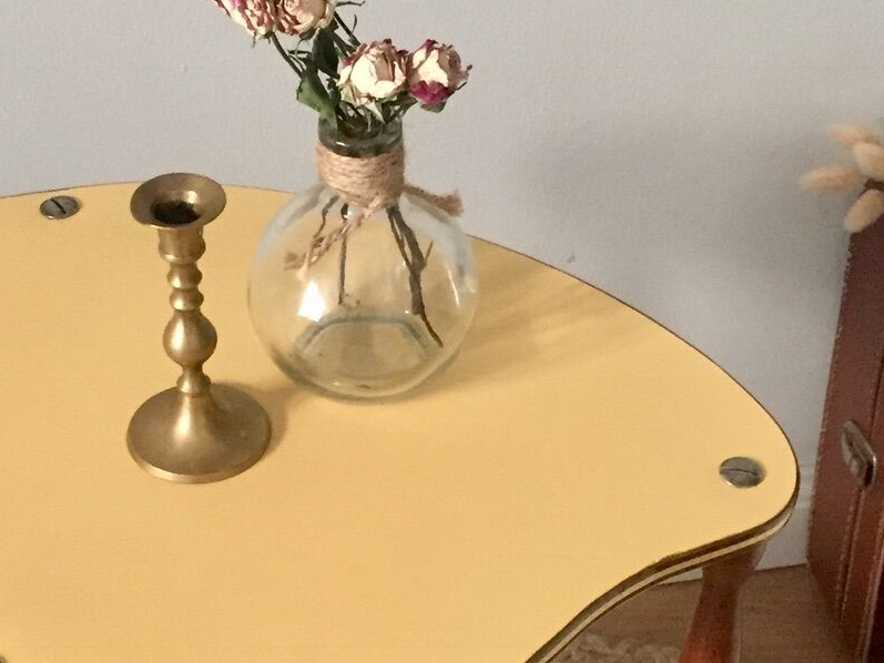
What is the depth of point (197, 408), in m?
0.697
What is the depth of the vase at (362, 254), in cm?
76.4
